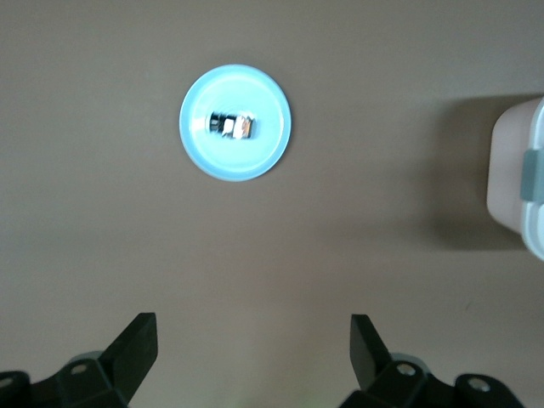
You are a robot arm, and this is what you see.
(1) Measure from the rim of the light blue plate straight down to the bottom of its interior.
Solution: 1.1 cm
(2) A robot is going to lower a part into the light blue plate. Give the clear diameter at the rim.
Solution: 17.2 cm
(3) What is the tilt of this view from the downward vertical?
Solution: 11°
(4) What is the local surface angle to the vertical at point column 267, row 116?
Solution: 87°
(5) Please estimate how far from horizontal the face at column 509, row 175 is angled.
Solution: 80°
